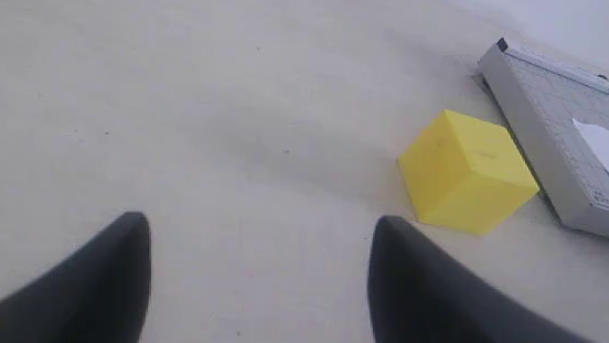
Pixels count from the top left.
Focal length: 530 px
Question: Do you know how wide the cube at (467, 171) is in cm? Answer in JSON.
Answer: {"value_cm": 9.1}

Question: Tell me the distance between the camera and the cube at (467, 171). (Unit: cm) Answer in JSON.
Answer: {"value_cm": 35.3}

